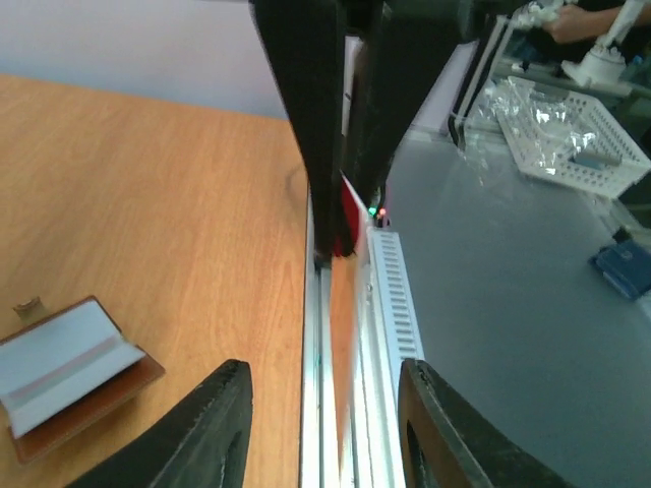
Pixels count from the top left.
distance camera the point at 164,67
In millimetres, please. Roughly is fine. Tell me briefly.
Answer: That's 697 mm.
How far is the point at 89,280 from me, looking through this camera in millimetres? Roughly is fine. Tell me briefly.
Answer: Its depth is about 418 mm.
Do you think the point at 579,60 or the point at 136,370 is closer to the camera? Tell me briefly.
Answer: The point at 136,370, by the look of it.
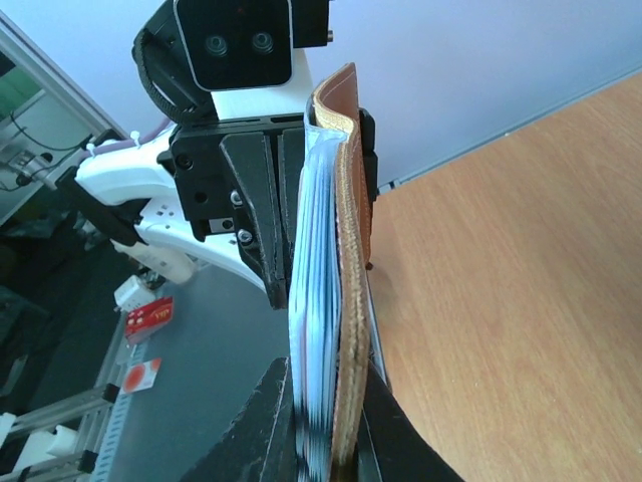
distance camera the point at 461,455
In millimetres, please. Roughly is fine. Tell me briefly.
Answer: That's 379 mm.
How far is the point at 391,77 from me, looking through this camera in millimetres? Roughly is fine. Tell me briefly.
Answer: Its depth is about 633 mm.
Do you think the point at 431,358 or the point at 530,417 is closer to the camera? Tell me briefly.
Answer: The point at 530,417, by the look of it.
